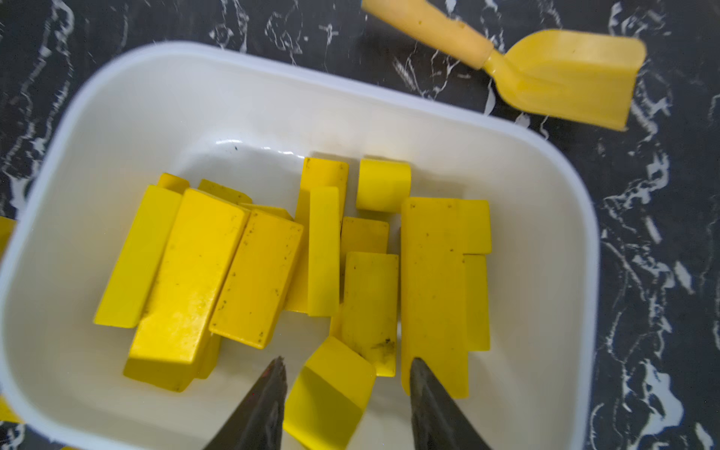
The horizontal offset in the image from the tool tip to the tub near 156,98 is 10 cm to the left.
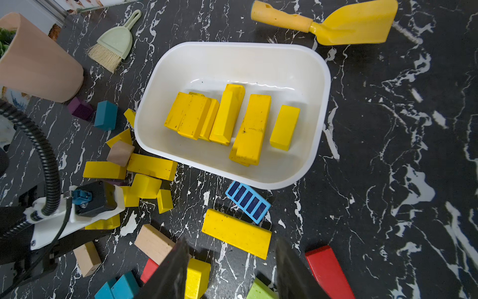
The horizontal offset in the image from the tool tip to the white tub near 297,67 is 8 cm to the right.
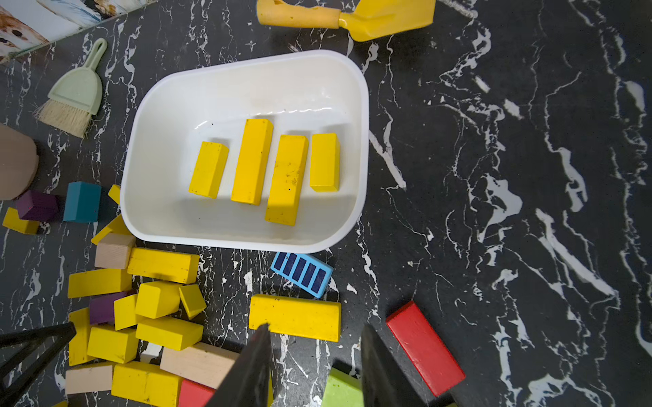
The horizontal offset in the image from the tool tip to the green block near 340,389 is 2 cm to the right.
